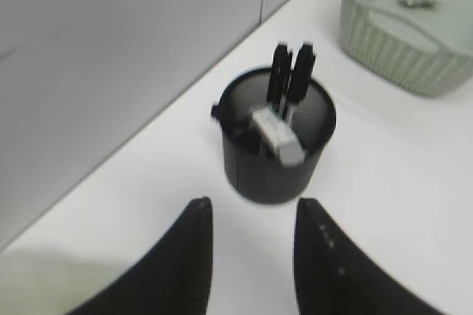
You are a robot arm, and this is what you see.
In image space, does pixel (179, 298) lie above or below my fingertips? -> below
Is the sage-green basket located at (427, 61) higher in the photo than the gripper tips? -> yes
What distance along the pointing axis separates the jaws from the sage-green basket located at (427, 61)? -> 258 mm
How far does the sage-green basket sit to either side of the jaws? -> right 153 mm
